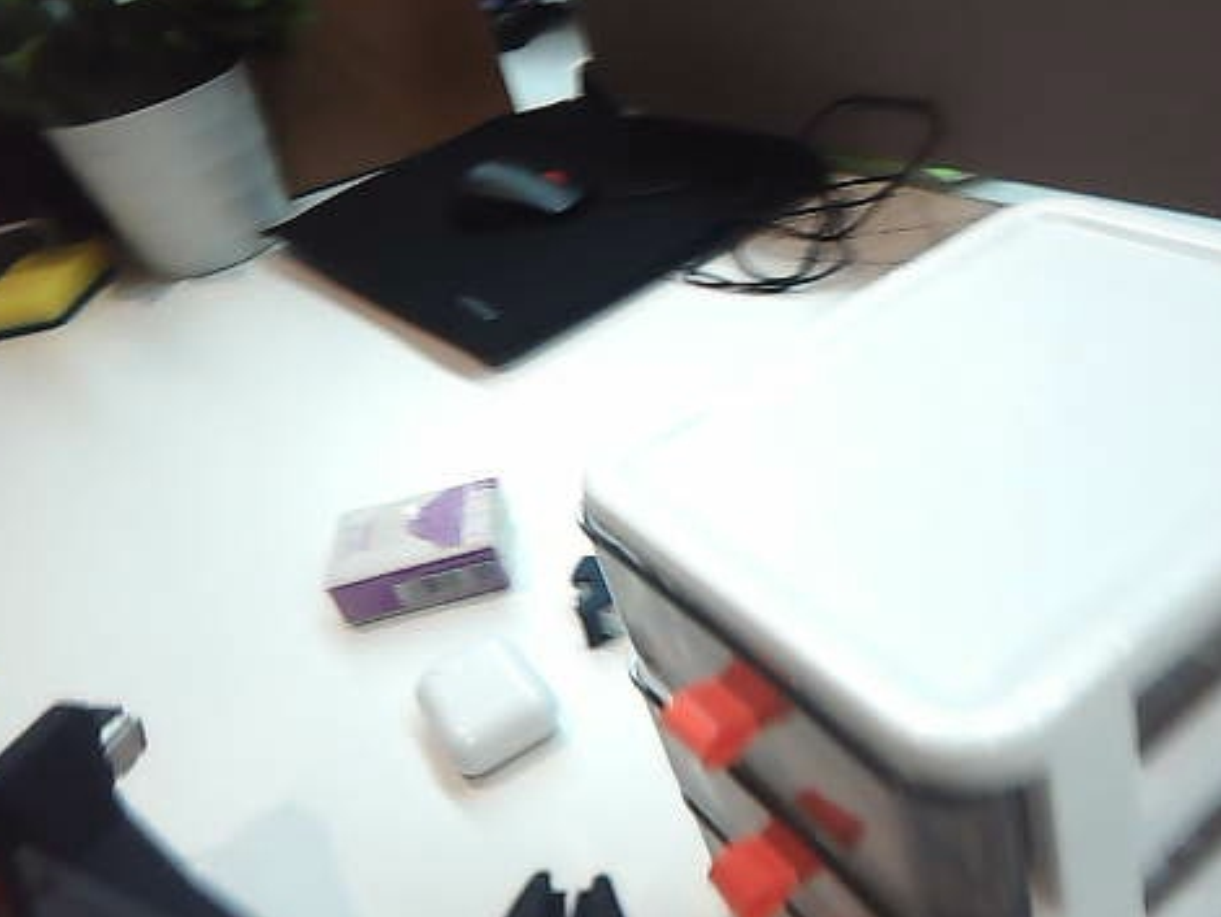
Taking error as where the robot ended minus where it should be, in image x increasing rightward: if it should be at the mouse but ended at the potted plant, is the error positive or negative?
Negative
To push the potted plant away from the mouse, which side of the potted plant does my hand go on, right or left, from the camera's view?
Right
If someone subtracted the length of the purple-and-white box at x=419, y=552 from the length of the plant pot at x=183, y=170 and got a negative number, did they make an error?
Yes
